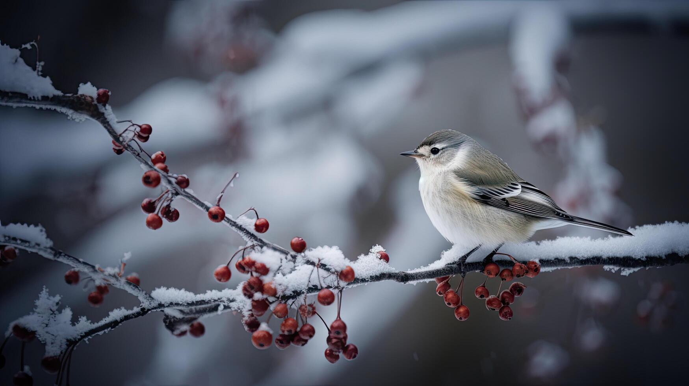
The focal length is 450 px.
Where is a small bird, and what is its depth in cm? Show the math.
Pixel: (483, 194)
Edge pixels: (400, 153), (630, 234)
Size in pixels = sqrt((630 - 400)^2 + (234 - 153)^2) = 244 px
True size: about 13.5 cm
Distance from the camera = focal length * true size / size in pixels = 450 * 13.5 / 244 = 24.9 cm
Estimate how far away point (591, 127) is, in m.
0.373
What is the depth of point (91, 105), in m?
0.168
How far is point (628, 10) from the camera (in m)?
0.351
